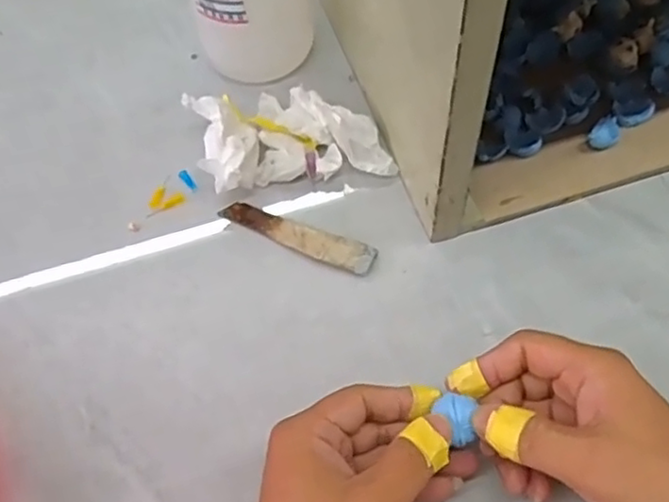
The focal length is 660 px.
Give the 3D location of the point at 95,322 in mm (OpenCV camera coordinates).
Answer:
(-161, 48, 444)

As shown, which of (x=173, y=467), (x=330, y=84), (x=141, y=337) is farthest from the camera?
(x=330, y=84)

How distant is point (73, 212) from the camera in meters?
0.488

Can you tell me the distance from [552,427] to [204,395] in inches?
8.30

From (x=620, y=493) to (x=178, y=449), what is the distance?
245mm

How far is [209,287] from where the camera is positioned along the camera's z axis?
0.450m

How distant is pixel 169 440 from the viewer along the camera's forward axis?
0.400 m

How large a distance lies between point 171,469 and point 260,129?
0.824ft

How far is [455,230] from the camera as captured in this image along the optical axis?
457mm

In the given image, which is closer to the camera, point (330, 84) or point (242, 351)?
point (242, 351)

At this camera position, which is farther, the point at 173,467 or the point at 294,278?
the point at 294,278

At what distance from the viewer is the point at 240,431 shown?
1.324 ft

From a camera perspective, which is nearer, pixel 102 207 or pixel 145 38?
pixel 102 207

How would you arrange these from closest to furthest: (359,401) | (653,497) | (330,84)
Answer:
(653,497)
(359,401)
(330,84)

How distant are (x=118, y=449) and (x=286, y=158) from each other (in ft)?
0.748

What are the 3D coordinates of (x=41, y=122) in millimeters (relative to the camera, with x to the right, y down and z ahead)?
(-235, -104, 531)

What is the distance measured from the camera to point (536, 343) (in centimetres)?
34.1

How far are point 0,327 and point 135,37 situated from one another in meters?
0.282

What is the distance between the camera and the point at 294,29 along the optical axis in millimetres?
521

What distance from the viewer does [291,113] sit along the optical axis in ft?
1.633

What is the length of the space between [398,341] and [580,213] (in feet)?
0.521

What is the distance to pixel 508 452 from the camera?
325mm

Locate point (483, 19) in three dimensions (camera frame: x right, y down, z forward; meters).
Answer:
(0.068, -0.105, 0.299)
